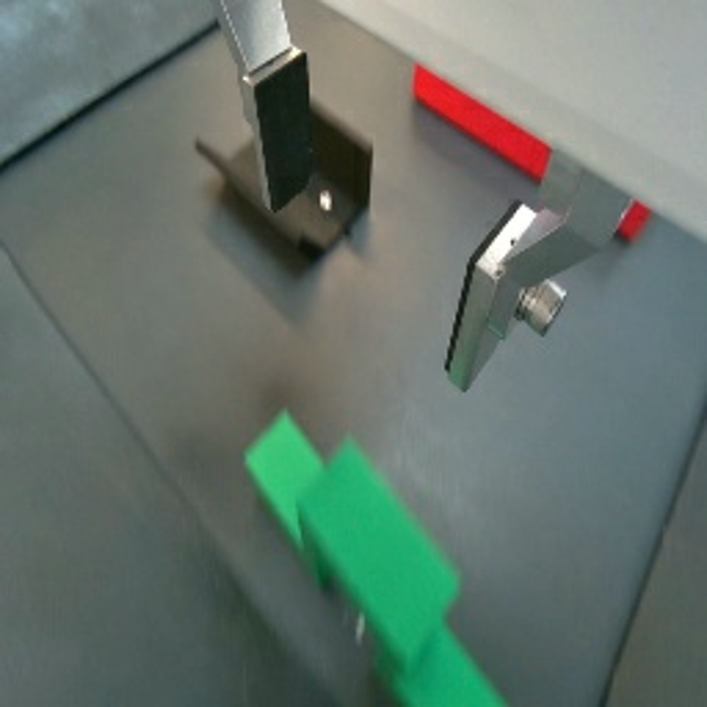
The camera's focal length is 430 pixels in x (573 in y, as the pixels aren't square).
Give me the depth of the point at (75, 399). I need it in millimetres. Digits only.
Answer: 274
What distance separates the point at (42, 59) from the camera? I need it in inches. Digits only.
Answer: 15.8
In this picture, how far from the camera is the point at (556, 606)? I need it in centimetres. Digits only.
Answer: 25.0
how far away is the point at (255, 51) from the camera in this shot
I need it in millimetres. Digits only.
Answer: 142
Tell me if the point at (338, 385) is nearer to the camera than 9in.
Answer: No.
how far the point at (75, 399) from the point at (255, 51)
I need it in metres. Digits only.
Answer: 0.218
